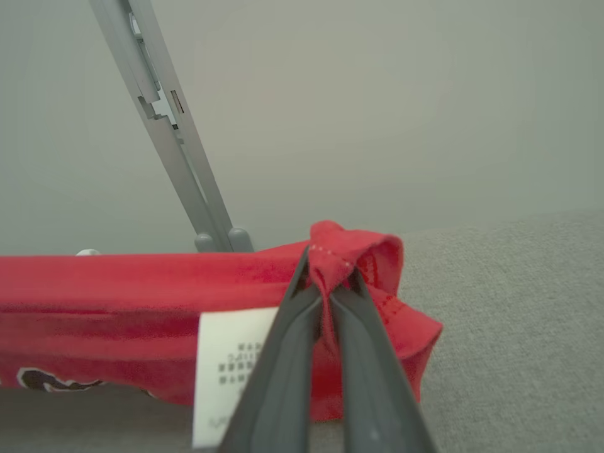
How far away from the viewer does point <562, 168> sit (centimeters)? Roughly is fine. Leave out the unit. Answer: 53
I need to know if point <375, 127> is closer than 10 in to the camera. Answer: Nope
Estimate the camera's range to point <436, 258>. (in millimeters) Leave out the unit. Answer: 267
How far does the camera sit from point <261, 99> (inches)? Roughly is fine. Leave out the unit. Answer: 19
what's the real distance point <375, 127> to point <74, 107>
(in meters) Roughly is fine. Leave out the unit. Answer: 0.49
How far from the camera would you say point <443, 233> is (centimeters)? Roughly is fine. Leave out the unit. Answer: 30
